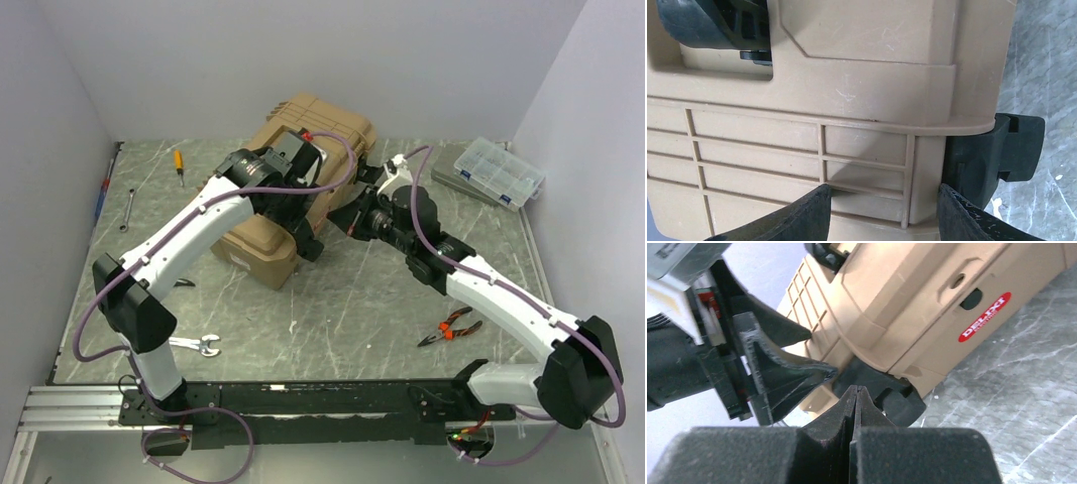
left/right shift for the black latch seen at <1009, 150>: Right: 8.1 centimeters
hand lateral shift for the tool kit seen at <861, 83>: Left: 1.0 centimeters
